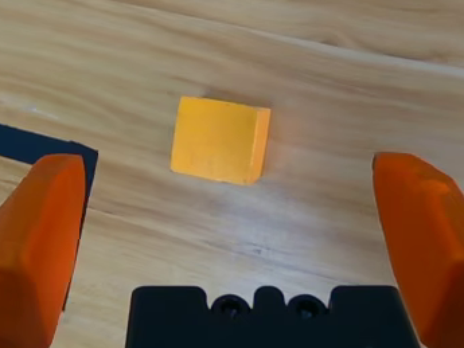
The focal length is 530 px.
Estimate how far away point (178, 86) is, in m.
0.300
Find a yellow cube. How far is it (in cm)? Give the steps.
Location: (222, 137)
Edges: (213, 179), (226, 102)
Size in the image = √((226 - 213)² + (179 - 102)²) = 78 px
True size ≈ 3.8 cm
Distance = focal length · true size / size in the image = 530 · 3.8 / 78 = 25.8 cm
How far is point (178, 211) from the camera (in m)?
0.302
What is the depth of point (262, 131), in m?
0.271
